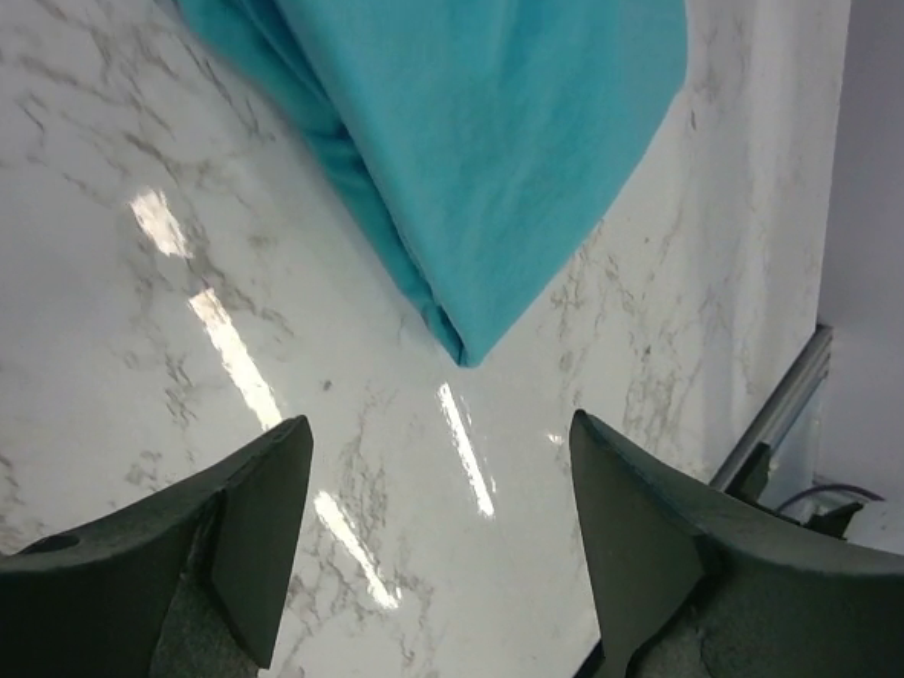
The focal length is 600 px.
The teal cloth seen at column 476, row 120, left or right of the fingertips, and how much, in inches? Right by 0.5 in.
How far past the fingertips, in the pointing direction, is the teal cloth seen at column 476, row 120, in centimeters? 11.5 cm.
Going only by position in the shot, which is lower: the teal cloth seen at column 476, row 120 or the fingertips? The fingertips.
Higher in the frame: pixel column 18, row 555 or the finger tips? The finger tips.
